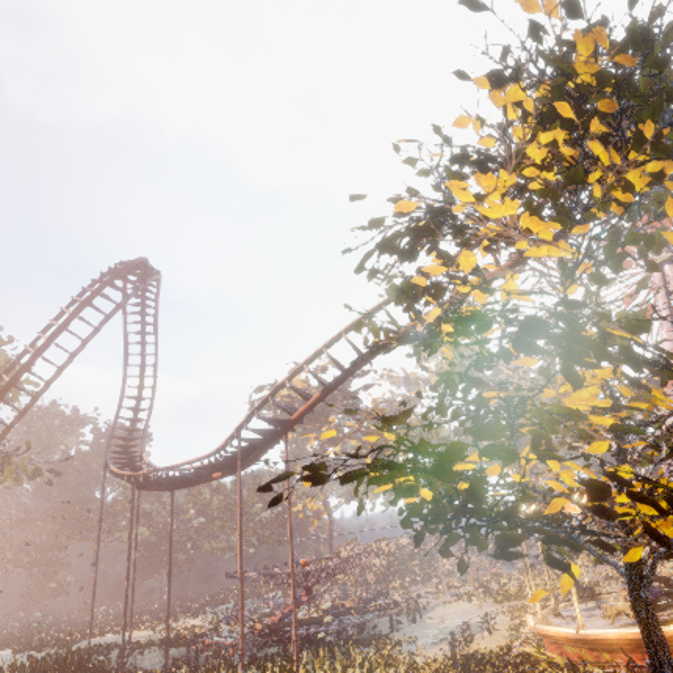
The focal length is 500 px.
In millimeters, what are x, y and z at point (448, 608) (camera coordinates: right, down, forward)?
(7507, 17626, 32379)

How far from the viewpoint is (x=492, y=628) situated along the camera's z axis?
78.7 ft

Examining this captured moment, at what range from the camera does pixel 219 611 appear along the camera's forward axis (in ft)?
166

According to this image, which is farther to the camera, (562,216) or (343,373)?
(343,373)

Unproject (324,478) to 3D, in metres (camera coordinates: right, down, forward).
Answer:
(-0.06, 1.15, 4.16)

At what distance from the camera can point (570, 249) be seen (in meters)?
4.34

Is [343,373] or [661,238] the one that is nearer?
[661,238]

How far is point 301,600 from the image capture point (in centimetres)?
3257

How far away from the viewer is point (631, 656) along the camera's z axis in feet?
43.5

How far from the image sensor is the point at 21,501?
86450 millimetres

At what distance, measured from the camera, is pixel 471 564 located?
5422 cm

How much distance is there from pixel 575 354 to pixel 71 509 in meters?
84.4

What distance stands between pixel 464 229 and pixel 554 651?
16344 millimetres

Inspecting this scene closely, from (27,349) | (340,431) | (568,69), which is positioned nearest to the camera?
(568,69)

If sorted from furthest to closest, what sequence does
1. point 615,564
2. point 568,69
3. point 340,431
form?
point 340,431, point 615,564, point 568,69

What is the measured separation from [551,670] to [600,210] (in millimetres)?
15438

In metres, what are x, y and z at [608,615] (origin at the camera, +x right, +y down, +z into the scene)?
(8.27, 8.42, 14.44)

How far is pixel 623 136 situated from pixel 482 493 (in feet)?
10.9

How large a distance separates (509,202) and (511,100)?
40.8 inches

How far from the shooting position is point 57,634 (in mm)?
47621

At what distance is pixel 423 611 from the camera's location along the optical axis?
33.1m

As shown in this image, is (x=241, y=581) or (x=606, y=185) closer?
(x=606, y=185)

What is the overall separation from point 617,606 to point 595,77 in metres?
16.0
